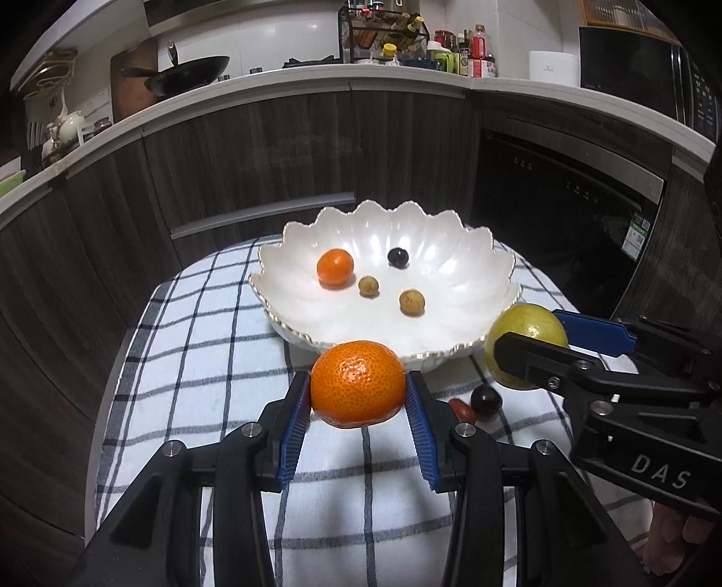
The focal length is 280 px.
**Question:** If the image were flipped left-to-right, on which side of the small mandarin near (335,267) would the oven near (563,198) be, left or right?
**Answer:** Left.

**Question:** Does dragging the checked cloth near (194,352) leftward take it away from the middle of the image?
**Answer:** Yes.

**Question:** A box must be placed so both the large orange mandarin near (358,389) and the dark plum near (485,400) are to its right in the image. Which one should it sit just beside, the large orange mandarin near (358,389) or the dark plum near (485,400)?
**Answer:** The large orange mandarin.

